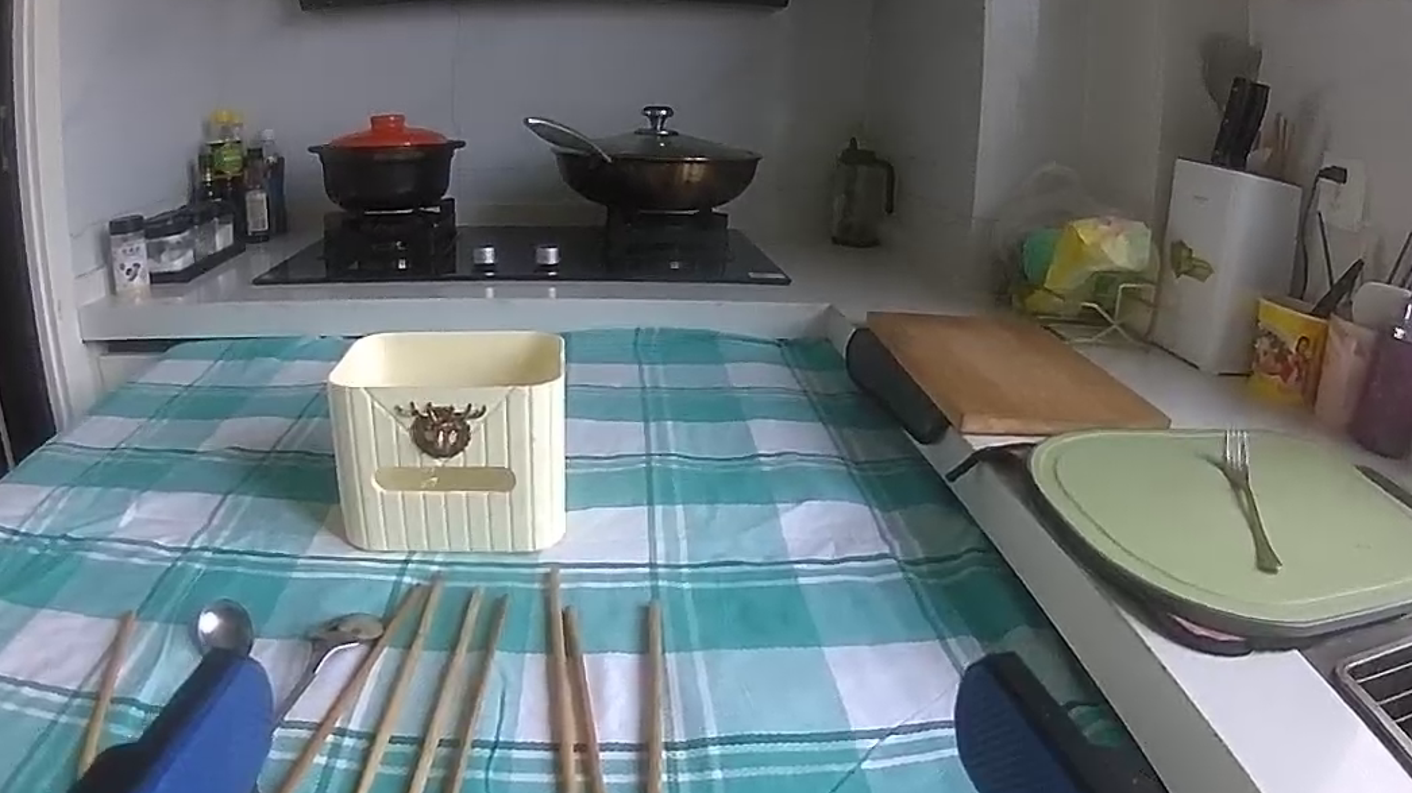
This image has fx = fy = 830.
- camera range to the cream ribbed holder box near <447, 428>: 538 millimetres
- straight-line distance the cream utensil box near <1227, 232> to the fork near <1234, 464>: 404 millimetres
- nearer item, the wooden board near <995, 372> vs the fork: The fork
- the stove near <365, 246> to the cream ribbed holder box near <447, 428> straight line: 786 millimetres
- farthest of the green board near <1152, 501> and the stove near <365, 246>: The stove
